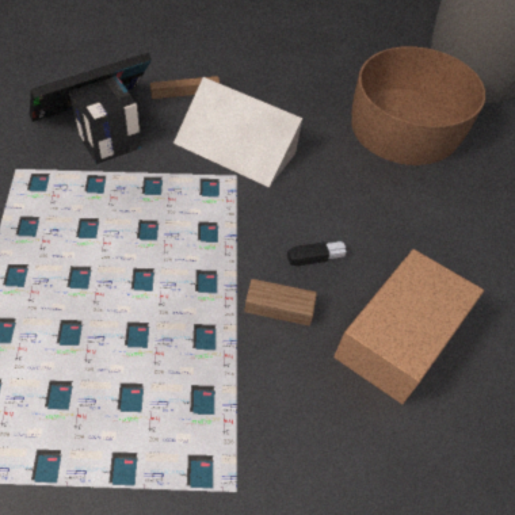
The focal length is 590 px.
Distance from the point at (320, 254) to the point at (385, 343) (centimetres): 10.9 cm
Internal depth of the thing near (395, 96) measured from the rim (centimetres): 4.5 cm
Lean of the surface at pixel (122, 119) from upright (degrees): 0°
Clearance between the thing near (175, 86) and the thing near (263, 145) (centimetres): 2.9 cm
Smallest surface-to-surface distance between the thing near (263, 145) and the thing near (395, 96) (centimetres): 6.3 cm
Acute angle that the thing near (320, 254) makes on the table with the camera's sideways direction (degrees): 14°
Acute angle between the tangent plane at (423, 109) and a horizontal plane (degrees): 0°
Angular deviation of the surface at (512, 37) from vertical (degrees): 2°
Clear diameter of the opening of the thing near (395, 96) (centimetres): 11.4 cm
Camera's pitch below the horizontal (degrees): 52°
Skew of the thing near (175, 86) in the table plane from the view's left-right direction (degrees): 12°
